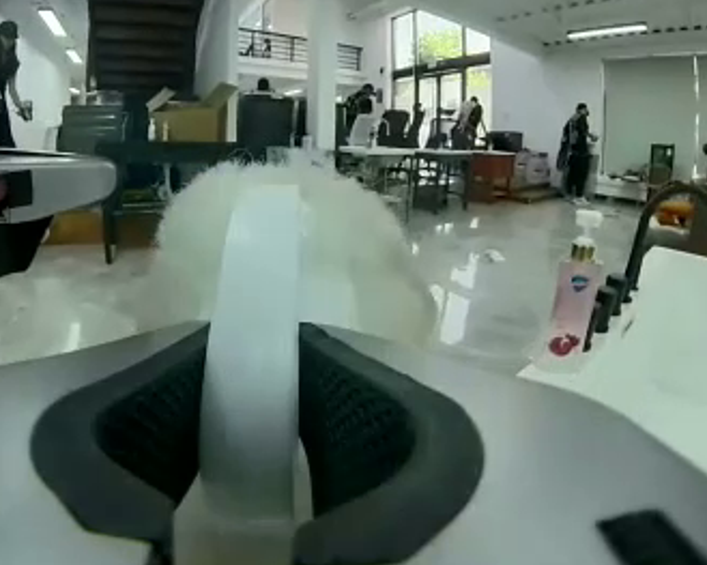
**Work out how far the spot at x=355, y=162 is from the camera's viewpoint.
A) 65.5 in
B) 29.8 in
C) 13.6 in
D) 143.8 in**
D

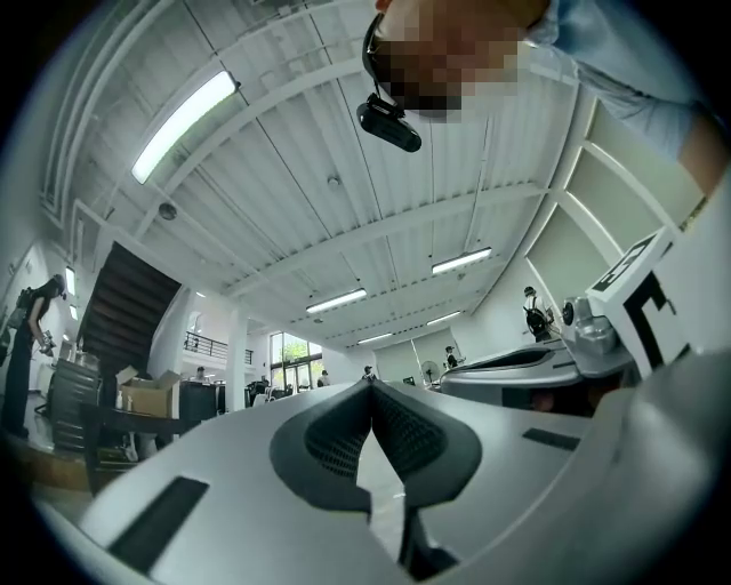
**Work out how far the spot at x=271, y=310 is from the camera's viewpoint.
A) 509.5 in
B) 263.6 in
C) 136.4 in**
C

